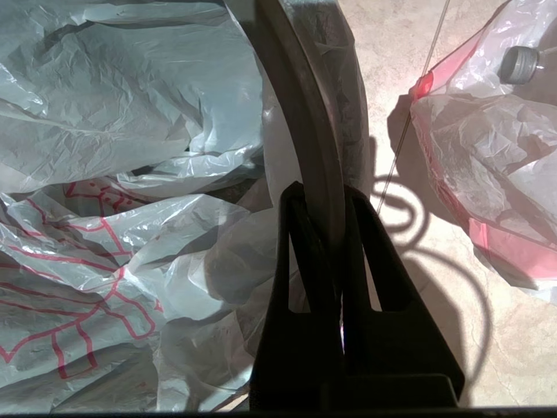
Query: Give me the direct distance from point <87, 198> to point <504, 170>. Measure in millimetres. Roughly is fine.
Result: 255 millimetres.
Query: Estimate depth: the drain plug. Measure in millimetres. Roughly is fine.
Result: I don't see the drain plug anywhere in the frame.
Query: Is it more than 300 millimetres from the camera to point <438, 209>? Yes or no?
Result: Yes.
